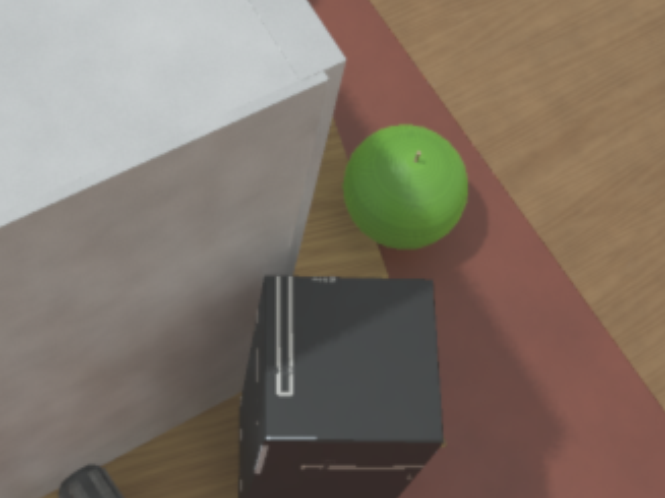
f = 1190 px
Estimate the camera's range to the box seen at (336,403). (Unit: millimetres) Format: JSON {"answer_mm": 483}
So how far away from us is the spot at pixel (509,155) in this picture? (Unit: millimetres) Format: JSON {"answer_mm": 1750}
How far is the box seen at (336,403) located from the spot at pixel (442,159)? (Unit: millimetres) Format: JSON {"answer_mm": 248}
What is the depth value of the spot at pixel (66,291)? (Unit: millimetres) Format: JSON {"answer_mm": 424}
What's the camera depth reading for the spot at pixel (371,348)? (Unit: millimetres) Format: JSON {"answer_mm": 494}
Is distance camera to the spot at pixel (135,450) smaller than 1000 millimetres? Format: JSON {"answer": true}
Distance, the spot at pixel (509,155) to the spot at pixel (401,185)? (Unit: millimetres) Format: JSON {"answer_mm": 1092}
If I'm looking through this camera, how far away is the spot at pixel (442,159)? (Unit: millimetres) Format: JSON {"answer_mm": 695}
